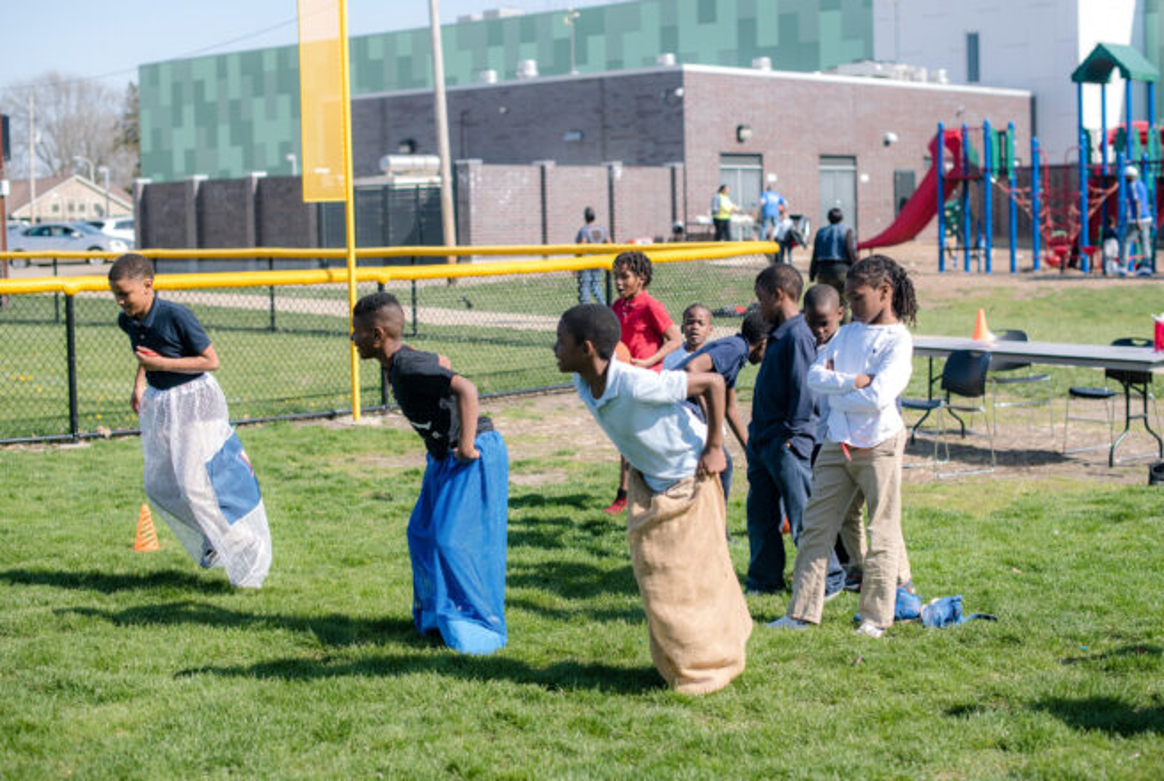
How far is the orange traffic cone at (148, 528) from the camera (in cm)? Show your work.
Edges: (147, 504), (139, 552)
True size: about 29.1 cm
Size in pixels = sqrt((147 - 139)^2 + (552 - 504)^2) = 49 px
Focal length: about 1390 px
Depth = focal length * true size / size in pixels = 1390 * 29.1 / 49 = 825.5 cm
